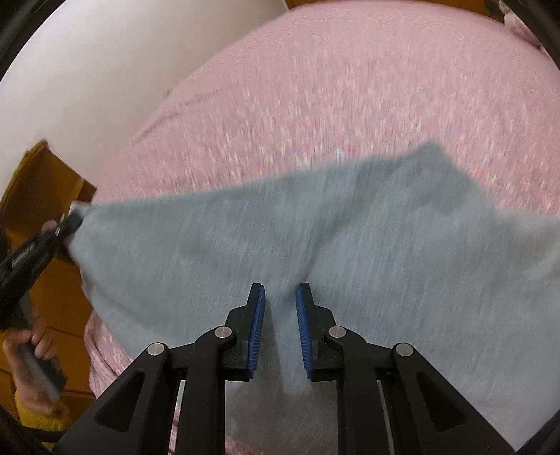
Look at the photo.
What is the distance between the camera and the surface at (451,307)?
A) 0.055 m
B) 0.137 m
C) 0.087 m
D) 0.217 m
C
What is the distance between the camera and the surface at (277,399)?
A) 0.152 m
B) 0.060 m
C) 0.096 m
C
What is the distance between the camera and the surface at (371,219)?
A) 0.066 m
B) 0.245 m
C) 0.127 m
C
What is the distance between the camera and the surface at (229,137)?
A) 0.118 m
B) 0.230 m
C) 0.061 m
B
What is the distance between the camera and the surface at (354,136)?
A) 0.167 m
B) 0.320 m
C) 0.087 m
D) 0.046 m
A
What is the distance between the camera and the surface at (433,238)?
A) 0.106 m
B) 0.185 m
A
